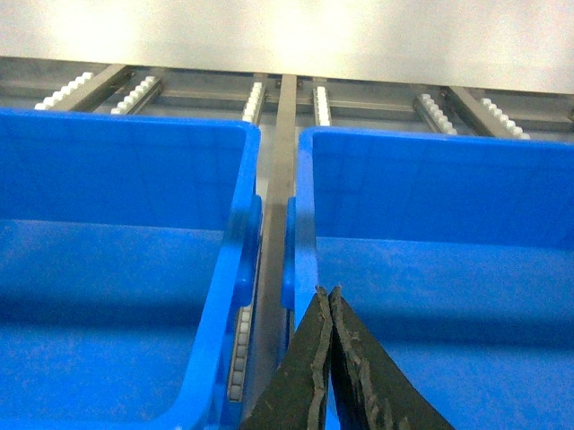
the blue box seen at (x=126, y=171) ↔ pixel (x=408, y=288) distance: 37.0 centimetres
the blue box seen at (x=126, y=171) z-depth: 42.5 centimetres
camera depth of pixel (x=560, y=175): 42.1 centimetres
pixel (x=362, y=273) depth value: 45.1 centimetres
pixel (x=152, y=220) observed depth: 47.7 centimetres
